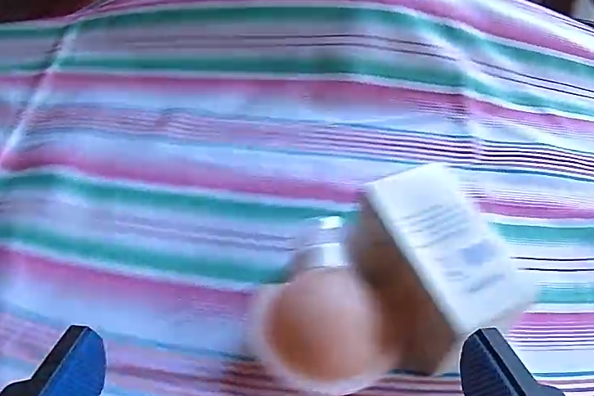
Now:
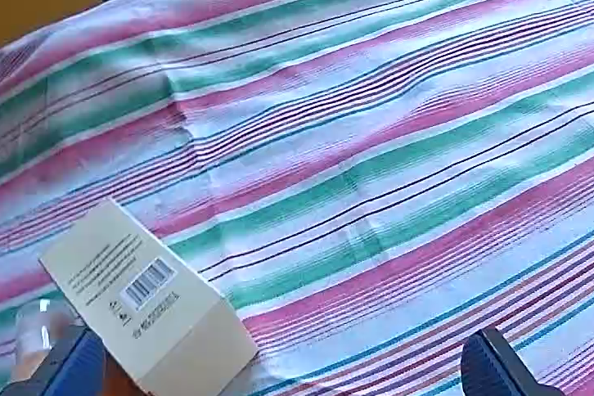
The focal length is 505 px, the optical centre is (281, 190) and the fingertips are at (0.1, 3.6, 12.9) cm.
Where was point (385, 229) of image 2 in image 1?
out of view
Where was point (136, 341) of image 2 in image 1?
[466, 297]
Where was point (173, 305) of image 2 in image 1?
[499, 282]
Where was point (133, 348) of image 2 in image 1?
[464, 302]
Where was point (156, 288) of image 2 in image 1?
[485, 261]
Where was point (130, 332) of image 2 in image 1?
[462, 288]
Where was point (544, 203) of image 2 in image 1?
out of view
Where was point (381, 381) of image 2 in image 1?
out of view
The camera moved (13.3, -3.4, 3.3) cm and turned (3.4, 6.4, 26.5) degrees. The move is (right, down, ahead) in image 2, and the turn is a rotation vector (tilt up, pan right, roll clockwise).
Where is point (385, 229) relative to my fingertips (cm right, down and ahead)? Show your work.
Match in image 1: out of view, so can't triangulate
Estimated depth ~ 25.5 cm
Right of the camera ~ 5.4 cm
Down from the camera ~ 2.0 cm
Offset = (right, down, depth) - fingertips = (5.4, 2.0, 25.5) - (0.1, 3.6, 12.9) = (5.3, -1.6, 12.6) cm
If I closed now, would that point be between the fingertips? no
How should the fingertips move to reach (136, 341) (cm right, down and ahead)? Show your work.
Match in image 1: (466, 297)
Lens distortion: too large to triangulate
Estimated depth ~ 18.6 cm
Right of the camera ~ -5.7 cm
Down from the camera ~ 5.9 cm
Offset = (right, down, depth) - fingertips = (-5.7, 5.9, 18.6) - (0.1, 3.6, 12.9) = (-5.8, 2.3, 5.7) cm
If I closed now, would that point be between the fingertips? no
